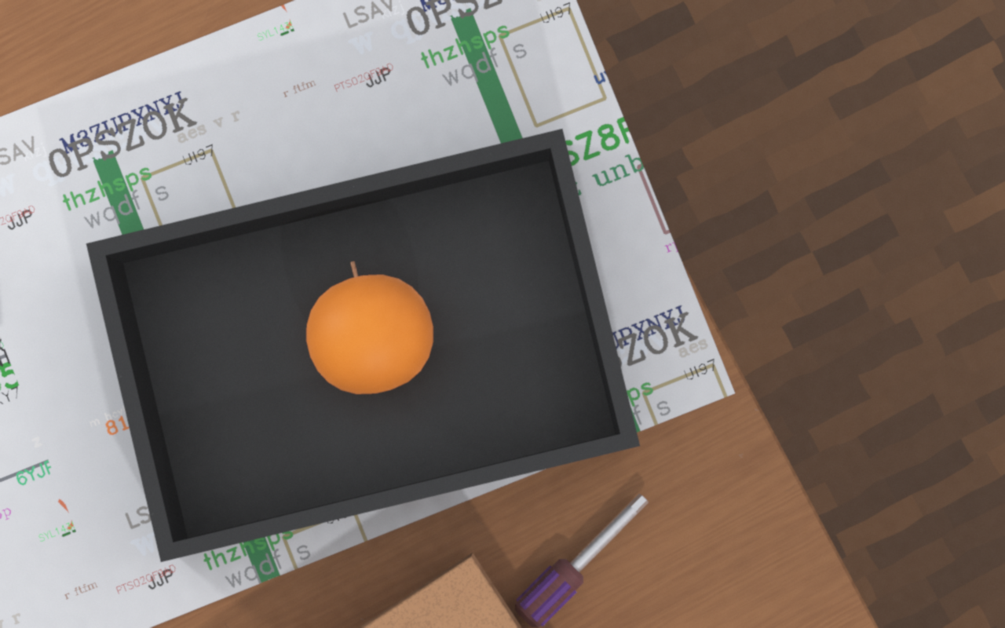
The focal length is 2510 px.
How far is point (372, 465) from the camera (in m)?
1.599
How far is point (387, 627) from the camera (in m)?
1.541
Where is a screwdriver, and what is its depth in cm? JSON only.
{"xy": [568, 573], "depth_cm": 157.7}
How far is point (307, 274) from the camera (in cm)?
160.5
